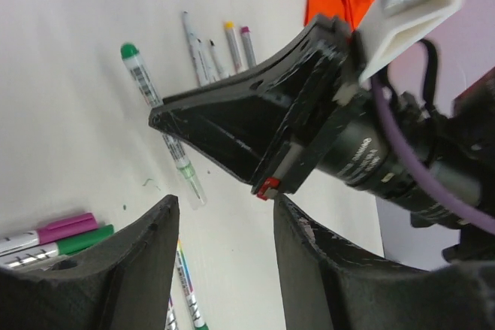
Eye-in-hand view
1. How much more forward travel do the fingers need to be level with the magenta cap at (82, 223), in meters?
0.034
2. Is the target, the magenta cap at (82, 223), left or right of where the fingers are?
left
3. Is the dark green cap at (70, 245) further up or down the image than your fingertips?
down
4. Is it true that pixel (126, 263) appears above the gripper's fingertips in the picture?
no
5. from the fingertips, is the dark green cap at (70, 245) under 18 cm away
yes
